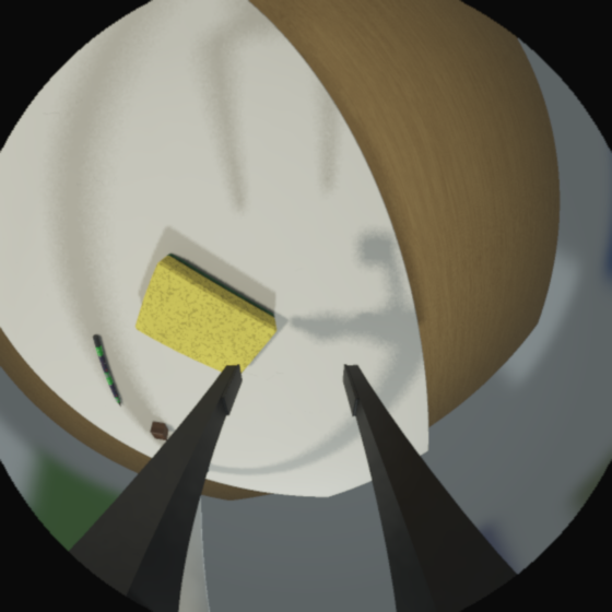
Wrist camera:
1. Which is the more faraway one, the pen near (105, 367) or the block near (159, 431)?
block
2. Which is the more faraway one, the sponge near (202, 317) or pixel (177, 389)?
pixel (177, 389)
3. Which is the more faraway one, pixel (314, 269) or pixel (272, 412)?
pixel (272, 412)
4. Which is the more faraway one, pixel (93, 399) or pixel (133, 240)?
pixel (93, 399)
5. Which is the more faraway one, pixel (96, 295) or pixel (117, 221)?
pixel (96, 295)
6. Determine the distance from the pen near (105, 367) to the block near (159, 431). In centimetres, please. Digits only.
13.3
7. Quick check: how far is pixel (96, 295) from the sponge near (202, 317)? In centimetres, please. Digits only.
13.2
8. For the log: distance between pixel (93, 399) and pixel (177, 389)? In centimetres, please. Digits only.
19.7
